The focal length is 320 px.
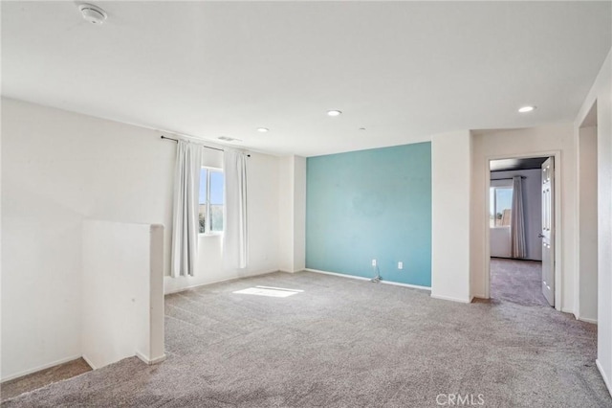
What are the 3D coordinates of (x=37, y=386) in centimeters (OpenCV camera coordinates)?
(-267, 181, 320)

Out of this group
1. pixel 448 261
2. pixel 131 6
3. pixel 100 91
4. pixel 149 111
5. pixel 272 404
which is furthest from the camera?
pixel 448 261

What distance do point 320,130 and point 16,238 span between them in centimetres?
371

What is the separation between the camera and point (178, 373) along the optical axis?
2498 millimetres

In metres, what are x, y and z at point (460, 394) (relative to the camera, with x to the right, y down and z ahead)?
(1.07, 1.31, 2.22)

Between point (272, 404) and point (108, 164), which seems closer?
point (272, 404)

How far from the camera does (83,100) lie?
3354mm

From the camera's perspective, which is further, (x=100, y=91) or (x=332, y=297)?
(x=332, y=297)

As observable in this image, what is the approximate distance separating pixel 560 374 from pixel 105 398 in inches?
131

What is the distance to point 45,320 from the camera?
3537mm

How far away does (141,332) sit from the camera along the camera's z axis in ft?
9.05

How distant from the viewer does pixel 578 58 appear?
7.71 ft

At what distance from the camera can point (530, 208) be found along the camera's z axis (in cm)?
861

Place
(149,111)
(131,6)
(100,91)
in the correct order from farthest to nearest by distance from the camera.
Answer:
1. (149,111)
2. (100,91)
3. (131,6)

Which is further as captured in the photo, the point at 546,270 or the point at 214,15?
the point at 546,270

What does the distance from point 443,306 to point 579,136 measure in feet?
8.62

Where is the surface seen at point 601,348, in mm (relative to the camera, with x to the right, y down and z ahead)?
(2268, 1103, 2461)

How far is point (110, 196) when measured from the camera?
13.6ft

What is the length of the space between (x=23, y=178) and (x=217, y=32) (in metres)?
2.90

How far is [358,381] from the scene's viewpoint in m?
2.38

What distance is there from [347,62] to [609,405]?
2930mm

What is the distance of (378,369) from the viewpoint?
2562mm

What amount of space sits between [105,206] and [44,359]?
5.90 ft
